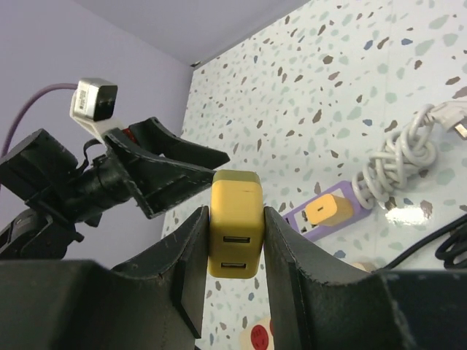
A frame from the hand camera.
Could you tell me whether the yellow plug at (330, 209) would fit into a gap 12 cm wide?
Yes.
